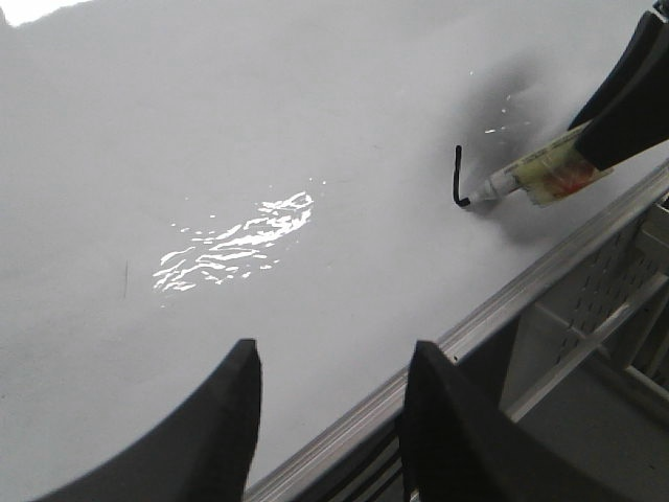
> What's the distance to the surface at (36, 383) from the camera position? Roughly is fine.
22 centimetres
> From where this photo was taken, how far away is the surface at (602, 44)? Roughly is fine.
37 centimetres
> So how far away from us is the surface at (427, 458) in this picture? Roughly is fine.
10 centimetres
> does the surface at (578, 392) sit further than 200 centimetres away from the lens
no
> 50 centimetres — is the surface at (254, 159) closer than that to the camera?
yes
